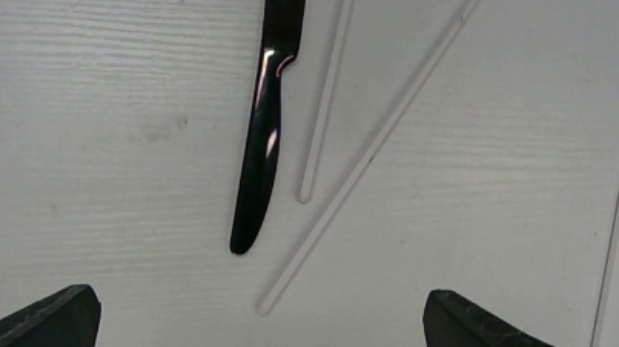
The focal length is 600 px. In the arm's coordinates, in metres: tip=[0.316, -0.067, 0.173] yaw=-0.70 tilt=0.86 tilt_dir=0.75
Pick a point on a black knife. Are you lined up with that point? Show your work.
Black knife: at (275, 56)
Spot straight below the gripper: (229, 255)
Gap right in the image ≈ 0.022 m
Gap up in the image ≈ 0.100 m
Image right, in the arm's axes = (cos(yaw), sin(yaw)) = (cos(-0.70), sin(-0.70)) = (0.765, -0.644)
Image up, in the arm's axes = (-sin(yaw), cos(yaw)) = (0.644, 0.765)
Move = gap right × image right + gap up × image up = 0.022 × (0.765, -0.644) + 0.100 × (0.644, 0.765) = (0.081, 0.062) m
Target = tip + move = (0.316, -0.067) + (0.081, 0.062) = (0.397, -0.005) m
Distance to move = √(0.081² + 0.062²) = 0.102 m
Lined up (within 0.02 m)? 0.102 ≥ 0.02, so no
